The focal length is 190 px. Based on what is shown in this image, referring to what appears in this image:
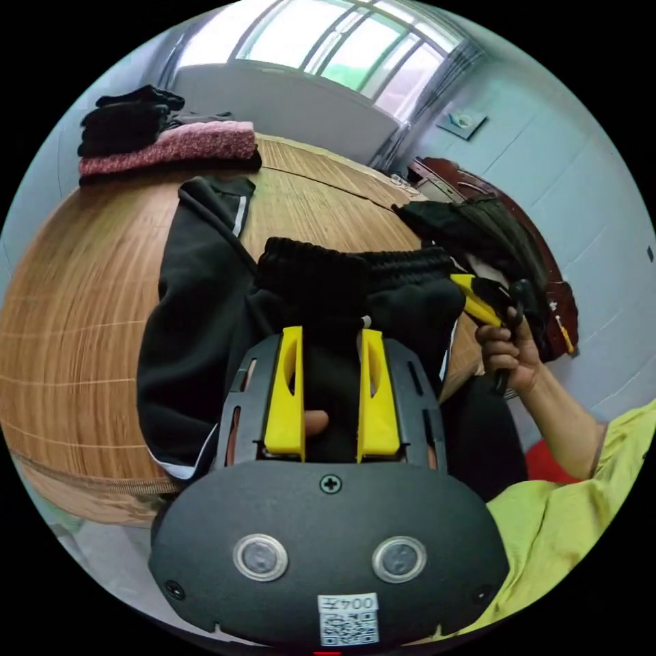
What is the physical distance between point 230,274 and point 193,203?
202 millimetres

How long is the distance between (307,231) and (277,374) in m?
0.410

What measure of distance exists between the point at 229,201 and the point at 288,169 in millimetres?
461

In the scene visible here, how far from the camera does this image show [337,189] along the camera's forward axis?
2.159ft

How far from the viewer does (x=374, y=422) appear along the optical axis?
6.9 cm

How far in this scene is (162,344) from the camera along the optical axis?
0.503 feet

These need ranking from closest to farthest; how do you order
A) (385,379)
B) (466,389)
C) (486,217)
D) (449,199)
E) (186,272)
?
(385,379), (186,272), (466,389), (486,217), (449,199)

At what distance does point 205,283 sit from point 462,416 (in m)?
0.583

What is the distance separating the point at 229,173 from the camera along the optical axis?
16.51 inches

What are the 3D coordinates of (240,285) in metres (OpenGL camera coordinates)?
(-0.124, 0.068, -0.249)

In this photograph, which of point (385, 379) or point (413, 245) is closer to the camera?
point (385, 379)

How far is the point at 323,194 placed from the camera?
56.8 centimetres

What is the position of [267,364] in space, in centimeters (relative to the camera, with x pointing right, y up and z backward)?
(-3.1, -1.5, -9.2)

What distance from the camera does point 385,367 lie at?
3.58 inches

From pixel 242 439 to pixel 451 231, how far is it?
1056mm

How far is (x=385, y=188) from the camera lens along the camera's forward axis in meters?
1.109

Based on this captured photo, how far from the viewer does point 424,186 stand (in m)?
1.578

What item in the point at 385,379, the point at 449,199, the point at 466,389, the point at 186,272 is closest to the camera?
the point at 385,379

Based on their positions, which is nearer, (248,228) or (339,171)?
(248,228)

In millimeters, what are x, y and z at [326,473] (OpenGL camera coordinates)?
(-1, -41, -48)

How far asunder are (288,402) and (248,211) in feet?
1.386

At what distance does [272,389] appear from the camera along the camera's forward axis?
80 mm
